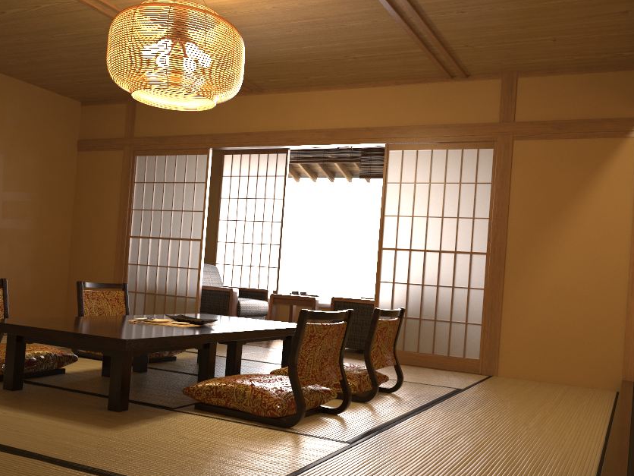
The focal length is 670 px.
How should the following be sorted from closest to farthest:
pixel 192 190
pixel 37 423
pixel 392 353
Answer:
1. pixel 37 423
2. pixel 392 353
3. pixel 192 190

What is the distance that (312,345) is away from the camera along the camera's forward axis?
10.2ft

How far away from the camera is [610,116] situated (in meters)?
5.27

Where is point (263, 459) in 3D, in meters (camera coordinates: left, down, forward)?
(0.20, 0.83, 2.48)

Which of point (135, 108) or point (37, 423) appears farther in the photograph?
point (135, 108)

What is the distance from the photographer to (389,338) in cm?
404

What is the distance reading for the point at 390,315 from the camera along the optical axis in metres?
3.96

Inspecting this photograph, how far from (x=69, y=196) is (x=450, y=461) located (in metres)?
6.10

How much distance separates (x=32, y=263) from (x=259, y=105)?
2964mm

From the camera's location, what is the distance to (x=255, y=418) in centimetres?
311

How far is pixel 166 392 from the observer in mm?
3706

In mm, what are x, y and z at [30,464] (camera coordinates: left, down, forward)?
(958, 756, 2210)

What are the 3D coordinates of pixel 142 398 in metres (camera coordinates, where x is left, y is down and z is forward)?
(0.91, 0.84, 3.46)

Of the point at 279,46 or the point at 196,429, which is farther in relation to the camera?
the point at 279,46

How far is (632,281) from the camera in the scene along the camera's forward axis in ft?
16.7

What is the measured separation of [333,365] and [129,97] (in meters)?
5.02

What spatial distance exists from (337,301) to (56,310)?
3.25m

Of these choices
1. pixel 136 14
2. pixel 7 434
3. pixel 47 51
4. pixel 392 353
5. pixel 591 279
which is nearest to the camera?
pixel 7 434

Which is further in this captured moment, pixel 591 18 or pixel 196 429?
pixel 591 18

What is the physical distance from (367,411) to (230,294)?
12.0 ft

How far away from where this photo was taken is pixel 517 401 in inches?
168

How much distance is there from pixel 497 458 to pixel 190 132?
5.12 metres

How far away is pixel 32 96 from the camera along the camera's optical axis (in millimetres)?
7085
